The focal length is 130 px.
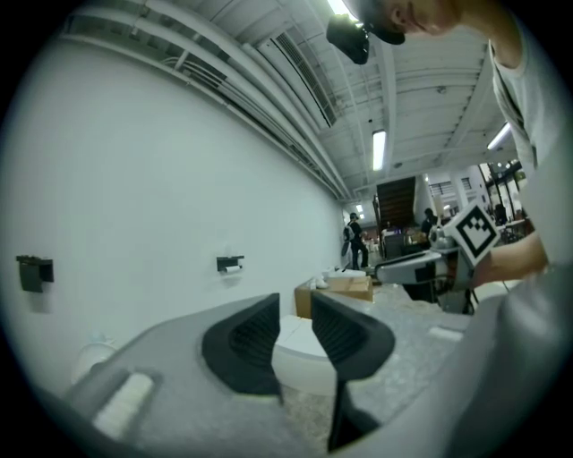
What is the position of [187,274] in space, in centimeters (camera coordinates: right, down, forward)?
(-60.0, 27.1, 66.9)

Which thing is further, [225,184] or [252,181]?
[252,181]

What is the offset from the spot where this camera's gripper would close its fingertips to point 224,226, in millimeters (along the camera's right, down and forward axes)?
(-483, -67, 830)

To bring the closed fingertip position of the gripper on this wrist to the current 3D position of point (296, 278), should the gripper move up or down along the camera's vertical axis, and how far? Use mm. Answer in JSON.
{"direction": "down", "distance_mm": 570}

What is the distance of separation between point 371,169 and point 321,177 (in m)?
1.252

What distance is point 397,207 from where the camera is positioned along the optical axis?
3401 mm

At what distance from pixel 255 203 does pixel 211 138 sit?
688 mm

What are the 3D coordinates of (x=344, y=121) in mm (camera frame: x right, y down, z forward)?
(795, -1544, 1550)

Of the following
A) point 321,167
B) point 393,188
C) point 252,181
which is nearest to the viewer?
point 252,181

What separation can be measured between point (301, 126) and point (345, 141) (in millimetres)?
1061

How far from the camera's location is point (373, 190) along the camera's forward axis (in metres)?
3.581

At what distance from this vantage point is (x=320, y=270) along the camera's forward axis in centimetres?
226.0

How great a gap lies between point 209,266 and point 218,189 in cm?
56.0

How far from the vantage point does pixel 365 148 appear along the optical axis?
2067mm

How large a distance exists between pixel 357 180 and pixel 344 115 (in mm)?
1999

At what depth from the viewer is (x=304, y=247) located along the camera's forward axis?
75.14 inches

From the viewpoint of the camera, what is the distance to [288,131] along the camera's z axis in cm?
136.3

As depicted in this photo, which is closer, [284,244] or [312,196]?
[284,244]

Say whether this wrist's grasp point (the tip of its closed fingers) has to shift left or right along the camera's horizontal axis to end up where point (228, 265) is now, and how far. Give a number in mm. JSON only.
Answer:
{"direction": "left", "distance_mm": 419}

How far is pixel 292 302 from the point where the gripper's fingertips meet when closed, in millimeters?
1561

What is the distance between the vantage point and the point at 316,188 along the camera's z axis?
264.8cm

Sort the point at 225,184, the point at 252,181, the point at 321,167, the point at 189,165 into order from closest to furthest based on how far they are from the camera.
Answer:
1. the point at 189,165
2. the point at 225,184
3. the point at 252,181
4. the point at 321,167

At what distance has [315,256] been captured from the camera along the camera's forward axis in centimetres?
216.6

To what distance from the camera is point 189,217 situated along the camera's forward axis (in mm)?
730

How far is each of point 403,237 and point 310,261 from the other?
272.6 centimetres

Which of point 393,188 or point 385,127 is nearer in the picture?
point 385,127

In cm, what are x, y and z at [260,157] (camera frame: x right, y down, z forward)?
(-30.7, -78.8, 138.1)
